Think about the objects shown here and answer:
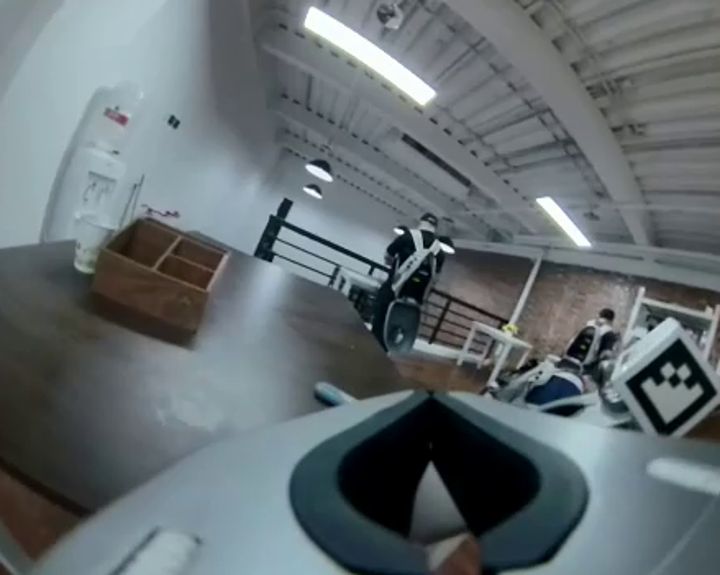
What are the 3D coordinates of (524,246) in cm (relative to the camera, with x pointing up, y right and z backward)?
(75.1, 293.8, -378.6)

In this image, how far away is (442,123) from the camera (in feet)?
8.162

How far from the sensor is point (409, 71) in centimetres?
136.8

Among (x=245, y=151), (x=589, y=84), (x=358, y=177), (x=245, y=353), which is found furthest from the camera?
(x=358, y=177)

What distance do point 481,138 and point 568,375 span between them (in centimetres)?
265.8

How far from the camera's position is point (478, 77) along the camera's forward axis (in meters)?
1.565

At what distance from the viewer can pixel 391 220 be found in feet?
16.542

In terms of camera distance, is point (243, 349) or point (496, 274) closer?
point (243, 349)

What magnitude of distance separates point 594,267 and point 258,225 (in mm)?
6218

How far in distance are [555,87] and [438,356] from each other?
3453 millimetres

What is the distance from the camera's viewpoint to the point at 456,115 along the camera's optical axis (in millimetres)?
2210

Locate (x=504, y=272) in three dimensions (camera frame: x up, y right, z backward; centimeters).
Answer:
(27.1, 268.7, -410.1)

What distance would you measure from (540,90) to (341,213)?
422.8cm

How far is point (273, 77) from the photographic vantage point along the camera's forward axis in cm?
286.2

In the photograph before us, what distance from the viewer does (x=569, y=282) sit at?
292.5cm

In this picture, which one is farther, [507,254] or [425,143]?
[507,254]

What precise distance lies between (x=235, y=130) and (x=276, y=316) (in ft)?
11.660

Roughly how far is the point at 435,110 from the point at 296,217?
11.293 ft

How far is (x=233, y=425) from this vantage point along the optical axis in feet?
0.795

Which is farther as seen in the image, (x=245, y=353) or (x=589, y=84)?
(x=589, y=84)

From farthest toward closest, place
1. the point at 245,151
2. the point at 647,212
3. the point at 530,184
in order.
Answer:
1. the point at 245,151
2. the point at 530,184
3. the point at 647,212

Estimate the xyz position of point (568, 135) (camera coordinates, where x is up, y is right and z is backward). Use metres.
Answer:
(1.434, 1.825, -1.506)

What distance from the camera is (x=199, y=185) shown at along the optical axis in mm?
2901
